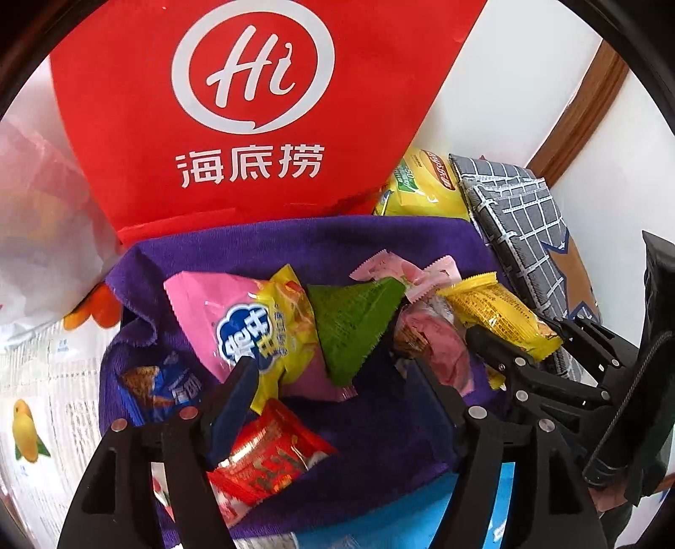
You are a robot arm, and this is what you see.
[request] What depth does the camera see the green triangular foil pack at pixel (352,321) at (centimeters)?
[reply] 14.0 centimeters, roughly.
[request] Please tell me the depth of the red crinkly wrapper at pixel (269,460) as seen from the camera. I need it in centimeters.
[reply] Depth: 11.2 centimeters.
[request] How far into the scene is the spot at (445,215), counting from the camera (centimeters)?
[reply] About 25.8 centimeters from the camera.
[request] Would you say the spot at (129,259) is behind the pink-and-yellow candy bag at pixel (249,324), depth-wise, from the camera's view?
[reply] Yes.
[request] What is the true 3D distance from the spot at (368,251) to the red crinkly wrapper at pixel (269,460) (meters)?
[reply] They're about 0.184 meters apart.
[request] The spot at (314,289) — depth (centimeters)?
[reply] About 18.1 centimeters from the camera.
